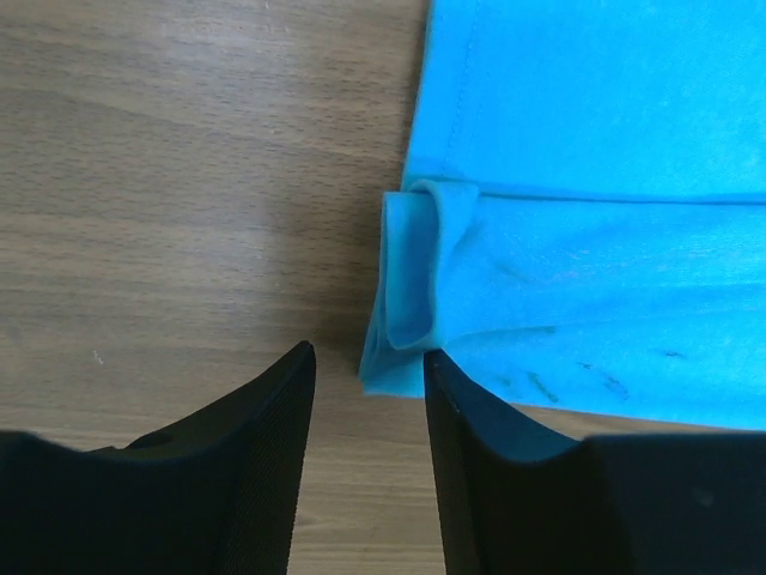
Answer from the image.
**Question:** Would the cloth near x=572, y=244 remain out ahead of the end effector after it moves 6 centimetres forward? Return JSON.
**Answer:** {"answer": false}

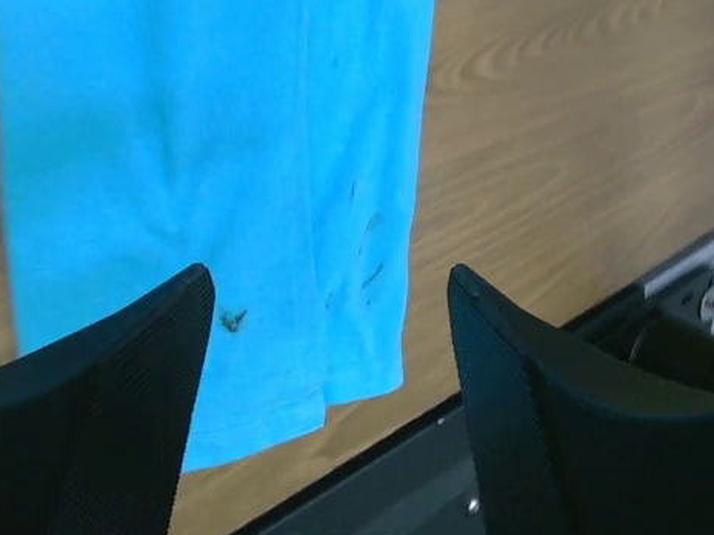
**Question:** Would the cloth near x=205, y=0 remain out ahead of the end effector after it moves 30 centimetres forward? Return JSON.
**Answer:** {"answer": false}

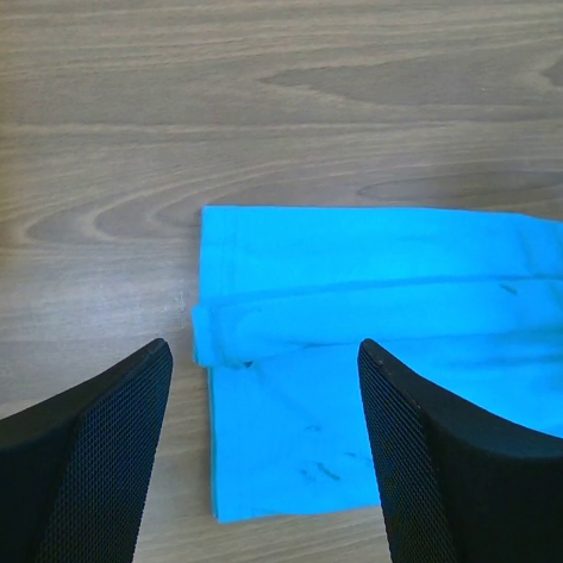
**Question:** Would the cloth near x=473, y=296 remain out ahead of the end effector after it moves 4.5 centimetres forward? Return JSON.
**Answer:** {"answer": true}

